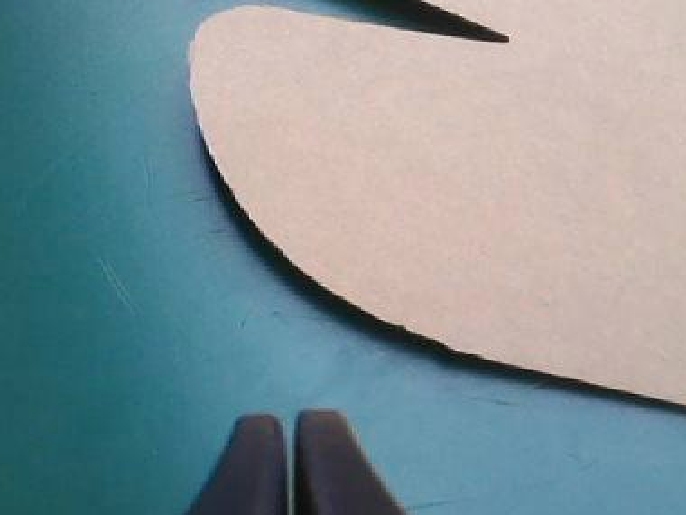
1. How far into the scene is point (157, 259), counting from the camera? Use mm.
roughly 259 mm
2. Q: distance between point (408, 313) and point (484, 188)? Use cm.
roughly 4.7 cm
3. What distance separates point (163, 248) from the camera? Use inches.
roughly 10.2 in
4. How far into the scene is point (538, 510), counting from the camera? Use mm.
roughly 236 mm
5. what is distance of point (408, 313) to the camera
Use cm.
roughly 25.5 cm
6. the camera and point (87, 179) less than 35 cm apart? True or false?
true
